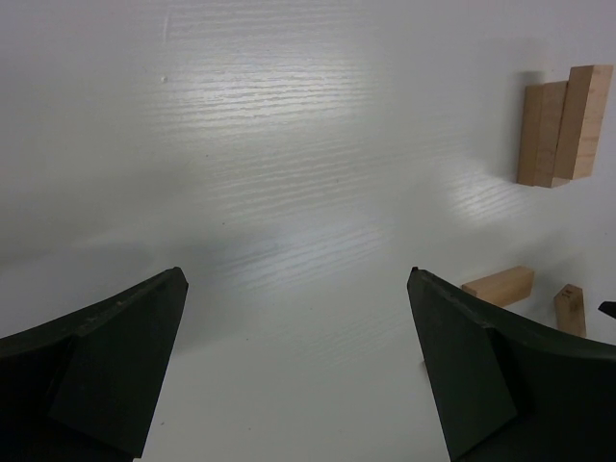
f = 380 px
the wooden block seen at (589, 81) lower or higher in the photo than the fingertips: higher
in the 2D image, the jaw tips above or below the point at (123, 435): above
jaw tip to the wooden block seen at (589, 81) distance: 9.5 in
